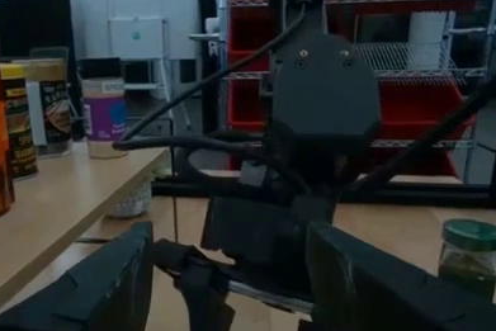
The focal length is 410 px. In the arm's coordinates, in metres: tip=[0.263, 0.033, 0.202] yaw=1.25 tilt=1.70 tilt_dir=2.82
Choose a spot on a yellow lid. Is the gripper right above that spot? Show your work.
Yellow lid: pixel (12, 71)
Going straight down, the gripper lands: below the image
Offset right in the image ≈ -0.177 m
Offset up in the image ≈ 0.278 m
Image right, in the arm's axes = (cos(yaw), sin(yaw)) = (cos(1.25), sin(1.25)) = (0.315, 0.949)
Image up, in the arm's axes = (-sin(yaw), cos(yaw)) = (-0.949, 0.315)
Move = offset right × image right + offset up × image up = -0.177 × (0.315, 0.949) + 0.278 × (-0.949, 0.315) = (-0.320, -0.080) m
New position = tip + move = (0.263, 0.033) + (-0.320, -0.080) = (-0.057, -0.047) m
Distance to move = √((-0.320)² + (-0.080)²) = 0.330 m
Lined up (within 0.02 m)? 0.330 ≥ 0.02, so no
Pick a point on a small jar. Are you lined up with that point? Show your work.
Small jar: pixel (468, 256)
Going straight down, the gripper lands: below the image
Offset right in the image ≈ 0.216 m
Offset up in the image ≈ 0.215 m
Image right, in the arm's axes = (cos(yaw), sin(yaw)) = (cos(1.25), sin(1.25)) = (0.315, 0.949)
Image up, in the arm's axes = (-sin(yaw), cos(yaw)) = (-0.949, 0.315)
Move = offset right × image right + offset up × image up = 0.216 × (0.315, 0.949) + 0.215 × (-0.949, 0.315) = (-0.136, 0.273) m
New position = tip + move = (0.263, 0.033) + (-0.136, 0.273) = (0.127, 0.306) m
Distance to move = √((-0.136)² + 0.273²) = 0.305 m
Lined up (within 0.02 m)? 0.305 ≥ 0.02, so no
